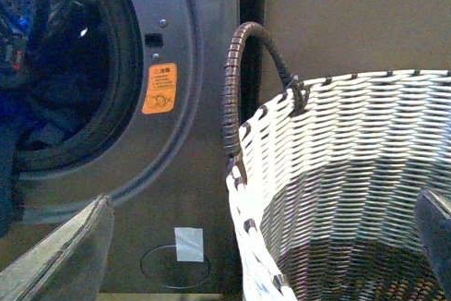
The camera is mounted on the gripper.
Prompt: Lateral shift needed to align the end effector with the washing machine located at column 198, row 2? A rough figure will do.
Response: 4 cm left

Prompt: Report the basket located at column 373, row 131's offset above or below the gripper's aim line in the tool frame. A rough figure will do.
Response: 17 cm down

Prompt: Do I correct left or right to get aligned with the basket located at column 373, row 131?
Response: right

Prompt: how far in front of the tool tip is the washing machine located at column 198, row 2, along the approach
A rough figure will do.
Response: approximately 30 cm

